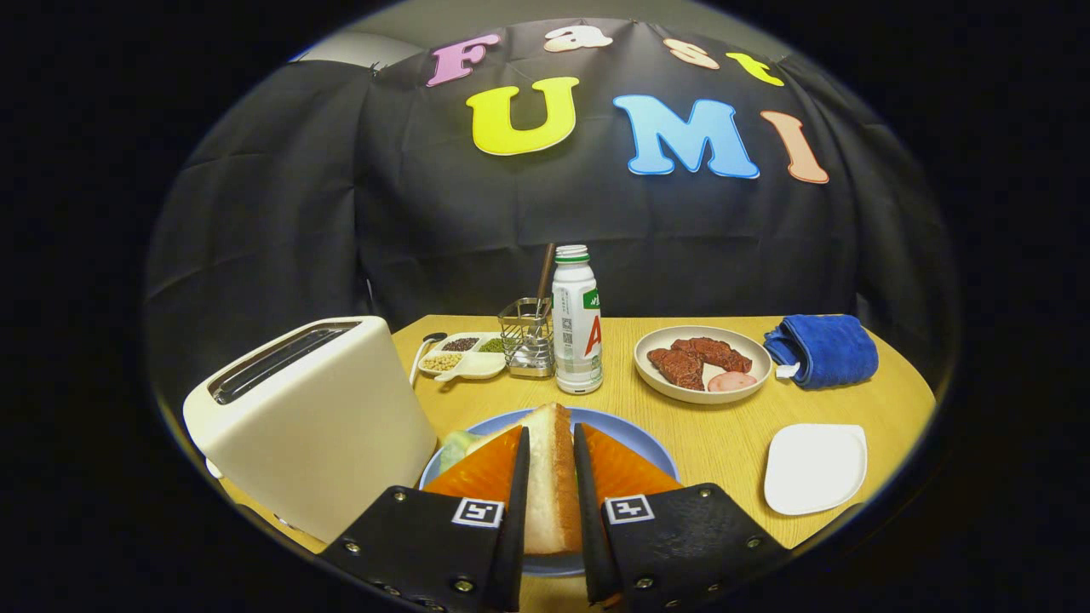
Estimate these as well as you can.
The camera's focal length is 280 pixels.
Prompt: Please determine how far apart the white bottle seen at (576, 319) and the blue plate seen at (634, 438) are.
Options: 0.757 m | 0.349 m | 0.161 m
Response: 0.161 m

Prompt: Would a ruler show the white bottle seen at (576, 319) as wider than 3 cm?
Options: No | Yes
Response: Yes

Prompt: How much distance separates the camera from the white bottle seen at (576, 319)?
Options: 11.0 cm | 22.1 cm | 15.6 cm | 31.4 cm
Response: 31.4 cm

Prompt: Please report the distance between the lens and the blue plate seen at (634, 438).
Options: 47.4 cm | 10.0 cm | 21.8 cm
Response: 21.8 cm

